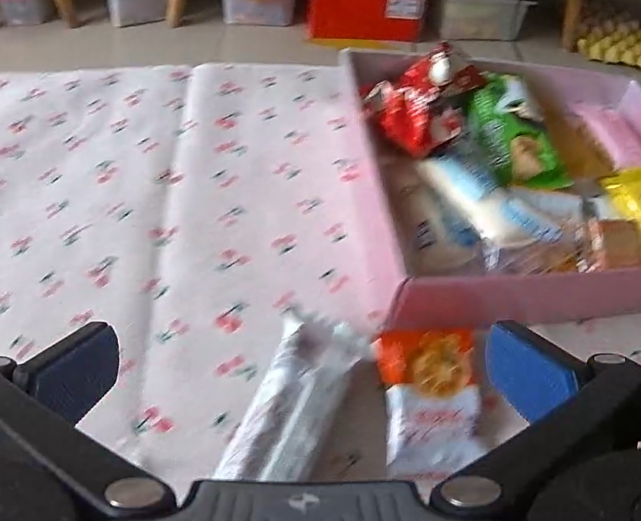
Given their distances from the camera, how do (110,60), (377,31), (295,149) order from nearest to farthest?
(295,149), (110,60), (377,31)

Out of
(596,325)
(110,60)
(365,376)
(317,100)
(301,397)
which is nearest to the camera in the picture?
(301,397)

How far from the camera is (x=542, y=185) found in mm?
331

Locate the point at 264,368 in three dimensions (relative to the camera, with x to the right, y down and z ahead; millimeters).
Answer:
(-26, 51, 268)

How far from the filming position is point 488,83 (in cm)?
36.5

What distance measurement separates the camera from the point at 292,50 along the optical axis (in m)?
1.053

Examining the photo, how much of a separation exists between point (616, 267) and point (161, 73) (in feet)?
1.139

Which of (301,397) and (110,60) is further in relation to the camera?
(110,60)

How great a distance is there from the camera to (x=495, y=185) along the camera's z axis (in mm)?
297

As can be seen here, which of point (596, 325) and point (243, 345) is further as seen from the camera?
point (596, 325)

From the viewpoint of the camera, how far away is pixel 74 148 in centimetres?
35.2

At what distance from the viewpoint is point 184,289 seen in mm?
292

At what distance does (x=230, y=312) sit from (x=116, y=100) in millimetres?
201

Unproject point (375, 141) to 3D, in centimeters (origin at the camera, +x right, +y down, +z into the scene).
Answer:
(3.3, -7.0, 33.1)

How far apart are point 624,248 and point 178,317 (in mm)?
246

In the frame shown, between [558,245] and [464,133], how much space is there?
9.5 cm

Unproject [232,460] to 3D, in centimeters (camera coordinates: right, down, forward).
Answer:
(-3.4, 7.9, 21.3)

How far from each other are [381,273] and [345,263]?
1.31 inches

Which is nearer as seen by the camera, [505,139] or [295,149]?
[505,139]

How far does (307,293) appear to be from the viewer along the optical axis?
0.298 m

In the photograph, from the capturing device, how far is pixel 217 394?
0.842 ft

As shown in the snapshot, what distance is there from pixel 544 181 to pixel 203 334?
222 millimetres

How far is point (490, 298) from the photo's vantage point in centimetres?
26.7
